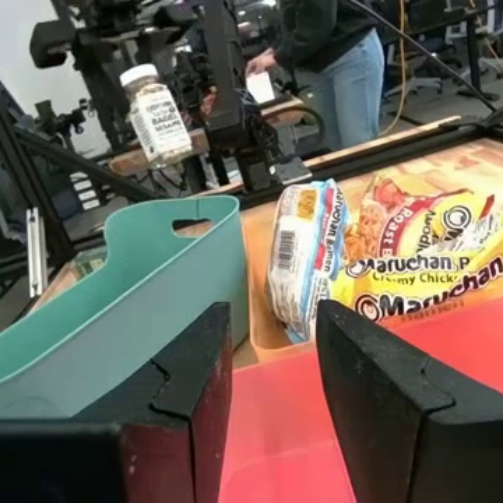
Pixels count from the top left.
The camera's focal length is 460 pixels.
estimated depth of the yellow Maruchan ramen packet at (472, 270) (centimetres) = 26.2
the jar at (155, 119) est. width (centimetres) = 5.2
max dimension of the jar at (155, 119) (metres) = 0.111
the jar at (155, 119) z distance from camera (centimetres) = 50.4
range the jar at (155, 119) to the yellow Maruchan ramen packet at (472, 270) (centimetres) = 36.9
